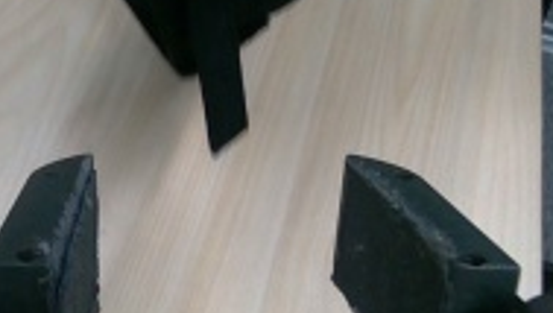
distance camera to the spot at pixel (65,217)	8 cm
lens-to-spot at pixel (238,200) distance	27 cm
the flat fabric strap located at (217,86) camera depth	19 cm
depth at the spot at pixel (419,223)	8 cm
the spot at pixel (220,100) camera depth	19 cm
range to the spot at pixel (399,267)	9 cm
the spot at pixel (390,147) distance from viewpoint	31 cm
